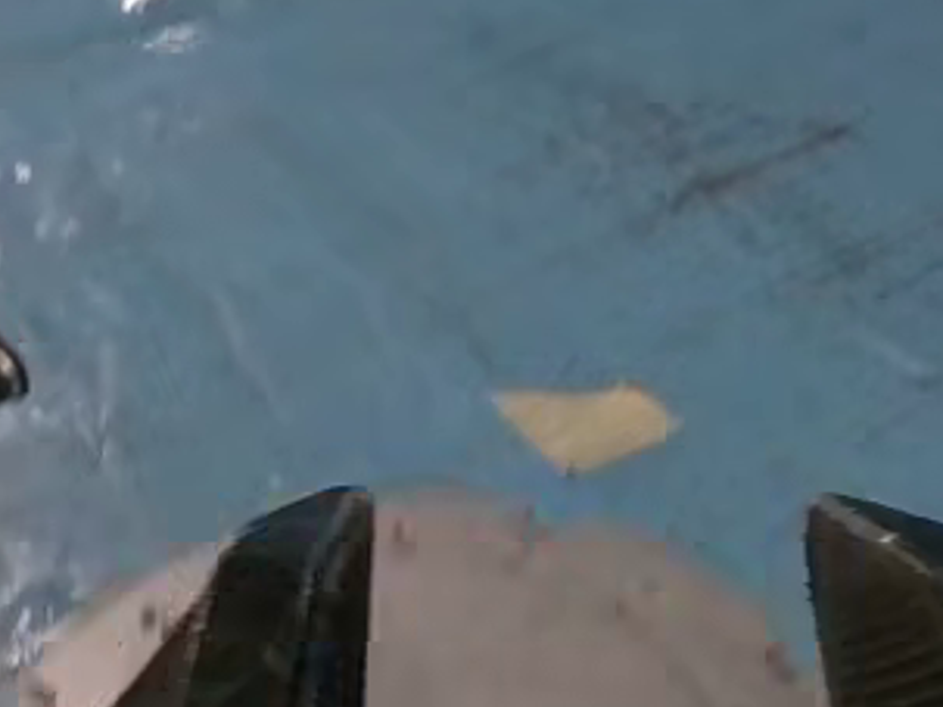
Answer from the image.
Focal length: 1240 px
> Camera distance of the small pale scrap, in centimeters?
22.6
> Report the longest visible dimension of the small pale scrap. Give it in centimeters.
2.9
